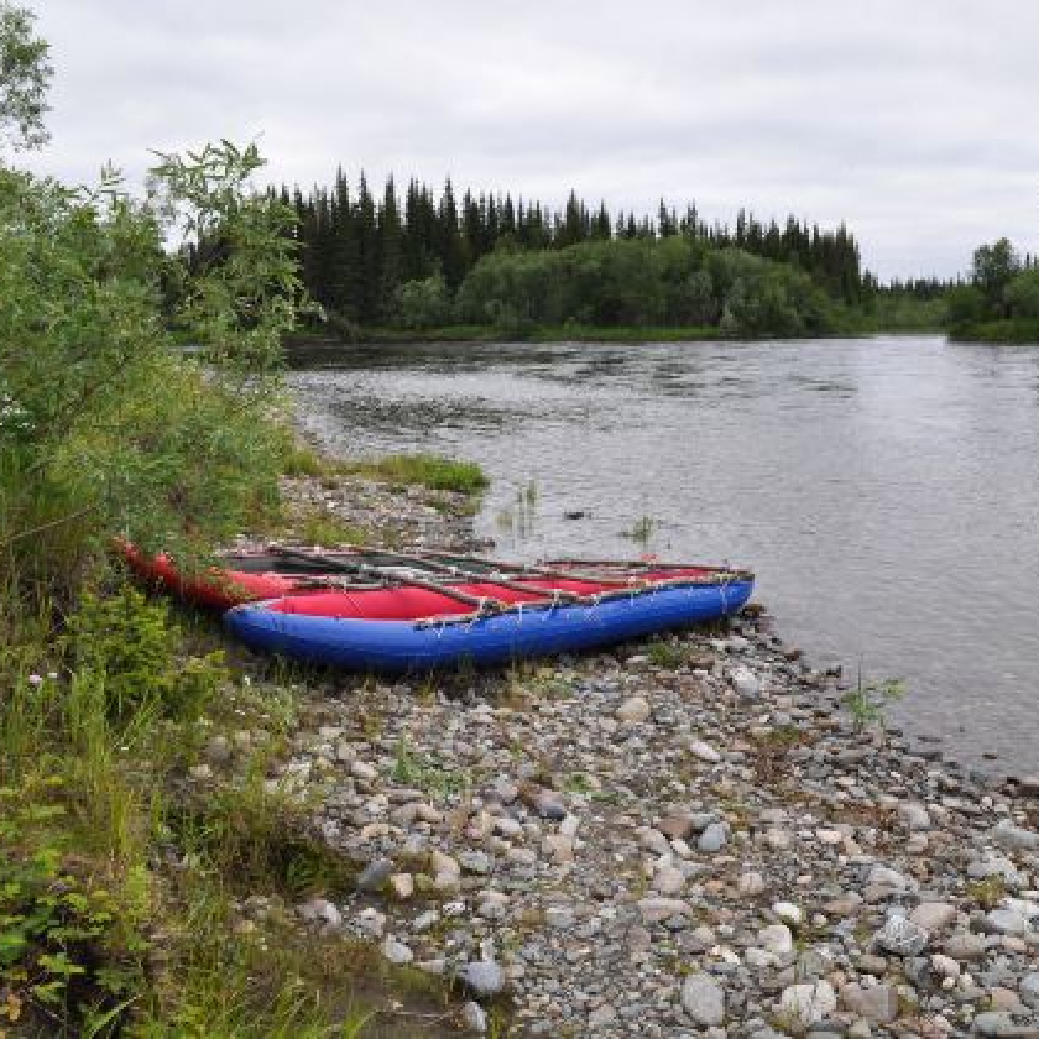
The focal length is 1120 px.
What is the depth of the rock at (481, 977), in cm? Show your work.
Edges: (457, 979), (506, 979)
Actual span: about 22.6 cm
Span in pixels = 506 - 457 = 49 px
Depth = focal length * actual span / span in pixels = 1120 * 22.6 / 49 = 516.6 cm
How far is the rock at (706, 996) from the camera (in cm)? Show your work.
Edges: (703, 972), (703, 1026)
Actual span: about 25.4 cm
Span in pixels = 1026 - 972 = 54 px
Depth = focal length * actual span / span in pixels = 1120 * 25.4 / 54 = 526.8 cm
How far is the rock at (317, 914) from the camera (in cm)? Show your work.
Edges: (299, 905), (338, 928)
Actual span: about 23.3 cm
Span in pixels = sqrt((338 - 299)^2 + (928 - 905)^2) = 45 px
Depth = focal length * actual span / span in pixels = 1120 * 23.3 / 45 = 579.9 cm
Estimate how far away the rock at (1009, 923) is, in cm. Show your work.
Edges: (984, 919), (1029, 925)
Actual span: about 24.6 cm
Span in pixels = sqrt((1029 - 984)^2 + (925 - 919)^2) = 45 px
Depth = focal length * actual span / span in pixels = 1120 * 24.6 / 45 = 612.3 cm
